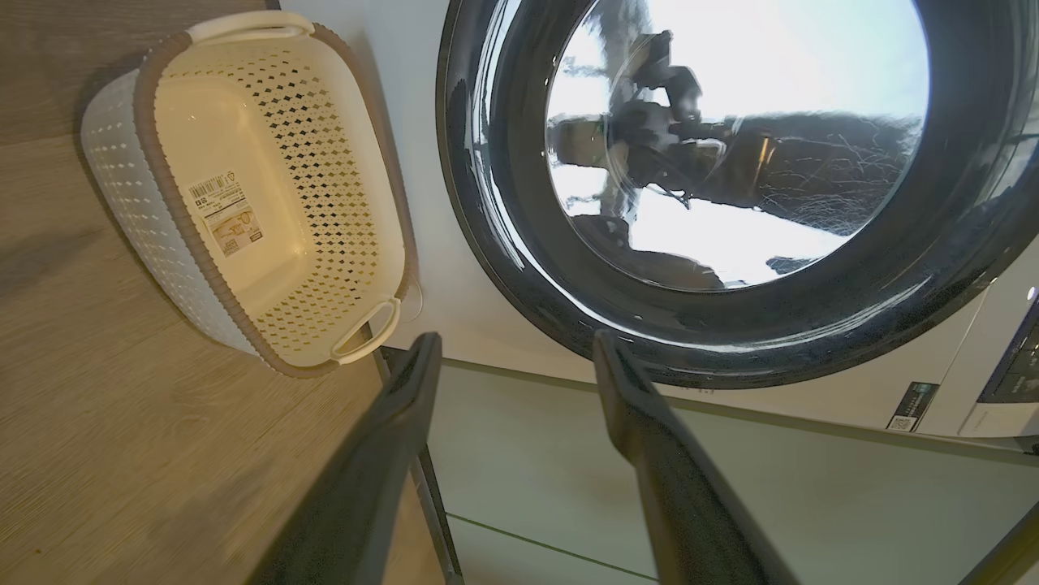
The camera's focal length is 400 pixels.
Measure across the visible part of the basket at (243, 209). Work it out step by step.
Actual size ≈ 25.2 cm
Edge pixels: (146, 265), (387, 127)
Size in pixels = sqrt((387 - 146)^2 + (265 - 127)^2) = 278 px
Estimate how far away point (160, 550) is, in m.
0.383
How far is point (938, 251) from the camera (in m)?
0.297
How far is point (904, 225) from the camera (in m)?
0.317
